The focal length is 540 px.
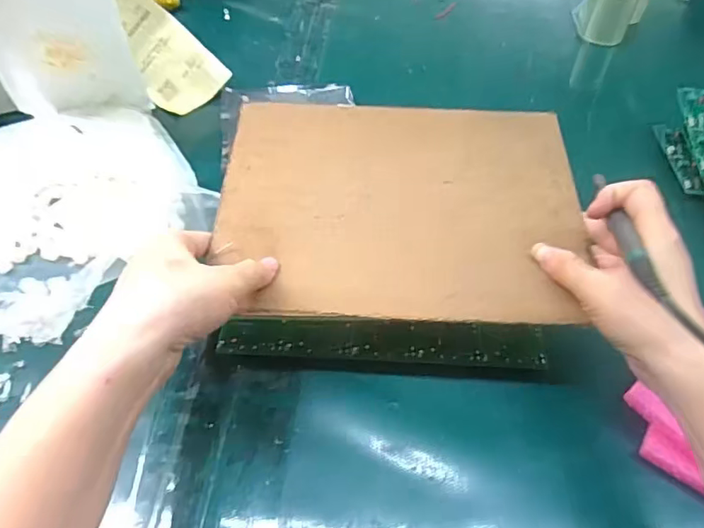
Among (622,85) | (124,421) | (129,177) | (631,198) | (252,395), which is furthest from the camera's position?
(622,85)

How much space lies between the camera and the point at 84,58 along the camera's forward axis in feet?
1.53

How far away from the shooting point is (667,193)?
1.598ft

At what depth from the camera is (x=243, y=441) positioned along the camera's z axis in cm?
33.5

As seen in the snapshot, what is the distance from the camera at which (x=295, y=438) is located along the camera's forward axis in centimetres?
33.6

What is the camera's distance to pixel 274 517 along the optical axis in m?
0.31

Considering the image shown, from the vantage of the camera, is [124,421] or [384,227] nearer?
[124,421]

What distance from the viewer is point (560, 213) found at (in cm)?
36.5

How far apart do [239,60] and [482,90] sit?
274mm

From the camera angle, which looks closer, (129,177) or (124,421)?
(124,421)

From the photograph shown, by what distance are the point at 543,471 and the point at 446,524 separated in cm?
7.0

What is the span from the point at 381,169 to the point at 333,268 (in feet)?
0.29

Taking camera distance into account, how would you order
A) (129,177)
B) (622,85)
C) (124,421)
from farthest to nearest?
(622,85), (129,177), (124,421)

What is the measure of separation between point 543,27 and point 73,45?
537 mm

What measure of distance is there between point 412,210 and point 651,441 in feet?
0.70

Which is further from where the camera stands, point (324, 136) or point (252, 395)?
point (324, 136)

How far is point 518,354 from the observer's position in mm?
366

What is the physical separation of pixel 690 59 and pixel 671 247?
24.22 inches

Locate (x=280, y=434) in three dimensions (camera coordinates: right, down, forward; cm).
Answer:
(-4.4, 10.6, 33.8)

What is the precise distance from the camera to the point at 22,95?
1.553ft

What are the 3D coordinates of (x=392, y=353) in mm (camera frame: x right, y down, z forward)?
(28, 62, 367)

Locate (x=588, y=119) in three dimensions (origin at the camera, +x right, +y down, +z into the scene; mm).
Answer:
(254, -155, 558)

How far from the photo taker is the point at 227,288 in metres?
0.28
